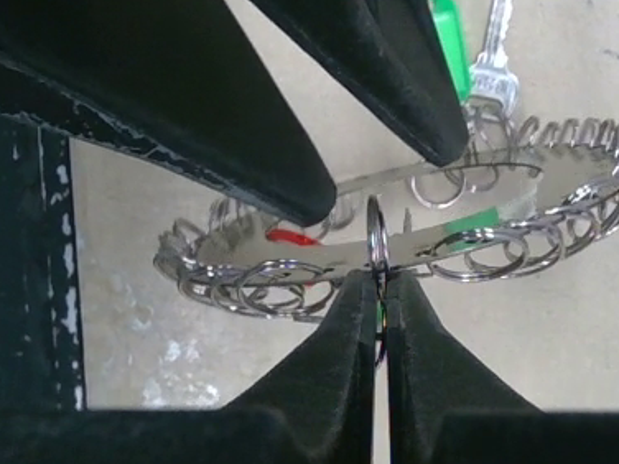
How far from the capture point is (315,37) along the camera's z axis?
0.317 feet

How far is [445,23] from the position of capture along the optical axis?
0.277m

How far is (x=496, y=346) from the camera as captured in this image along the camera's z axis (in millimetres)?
289

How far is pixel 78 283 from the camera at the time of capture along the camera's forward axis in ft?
1.019

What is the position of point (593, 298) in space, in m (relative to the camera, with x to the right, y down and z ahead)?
(0.116, 0.027, 0.281)

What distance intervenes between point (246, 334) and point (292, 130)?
0.174 metres

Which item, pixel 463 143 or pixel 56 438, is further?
pixel 463 143

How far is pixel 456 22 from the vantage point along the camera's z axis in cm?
27.6

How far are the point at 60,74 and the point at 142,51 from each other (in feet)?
0.056

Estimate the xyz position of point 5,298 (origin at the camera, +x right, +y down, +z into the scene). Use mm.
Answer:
(-125, 27, 313)

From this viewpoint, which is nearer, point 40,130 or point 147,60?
point 147,60

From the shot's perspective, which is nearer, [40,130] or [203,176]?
[203,176]

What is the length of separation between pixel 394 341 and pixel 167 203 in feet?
0.697

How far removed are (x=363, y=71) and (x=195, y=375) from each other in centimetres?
22.8

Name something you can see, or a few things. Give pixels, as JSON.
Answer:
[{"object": "keyring", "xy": [570, 218]}]

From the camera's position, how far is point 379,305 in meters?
0.124

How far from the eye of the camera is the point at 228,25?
13.5cm

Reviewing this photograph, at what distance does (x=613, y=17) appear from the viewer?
0.269 m
